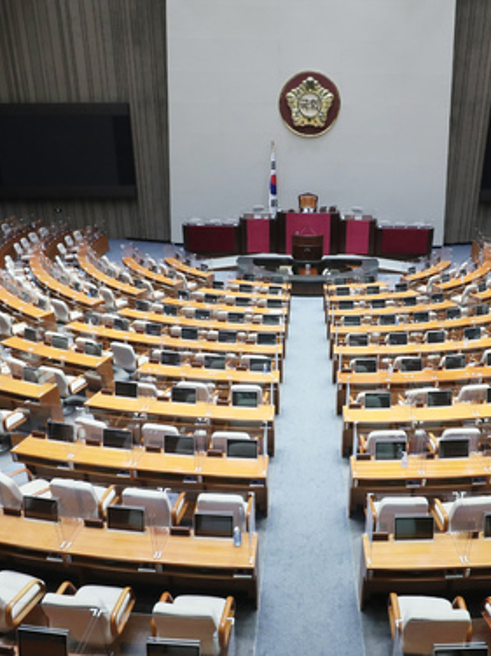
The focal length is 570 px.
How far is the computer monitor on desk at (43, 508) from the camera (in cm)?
601.6
